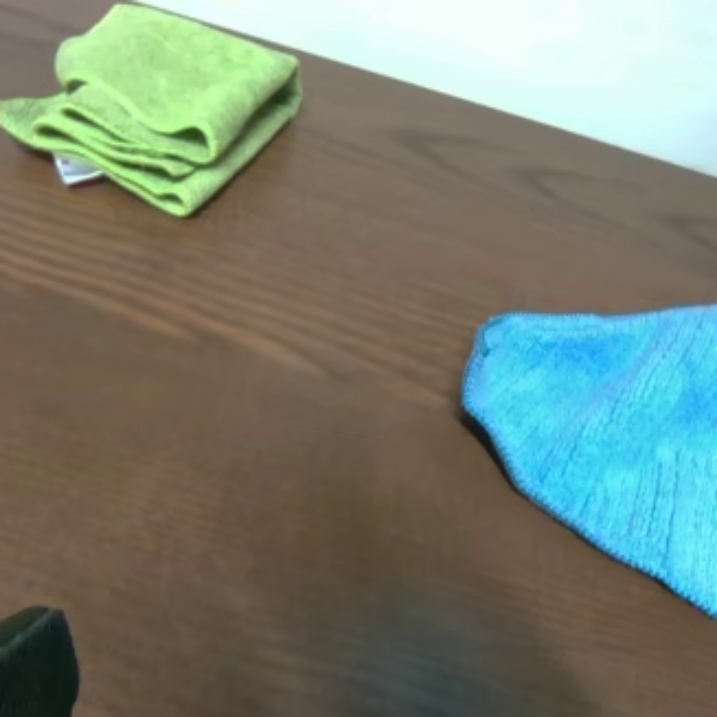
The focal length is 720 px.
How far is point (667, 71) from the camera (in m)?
0.551
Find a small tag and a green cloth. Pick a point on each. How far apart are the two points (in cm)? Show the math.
Small tag: at (75, 172), depth: about 36.5 cm
Green cloth: at (178, 99), depth: about 38.9 cm
Difference in the image plane: about 6.6 cm
Depth difference = 38.9 - 36.5 = 2.4 cm
Straight-line distance = sqrt(difference in the image plane^2 + depth difference^2) = sqrt(6.6^2 + 2.4^2) = 7.0 cm
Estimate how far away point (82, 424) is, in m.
0.270
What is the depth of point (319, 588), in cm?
24.6
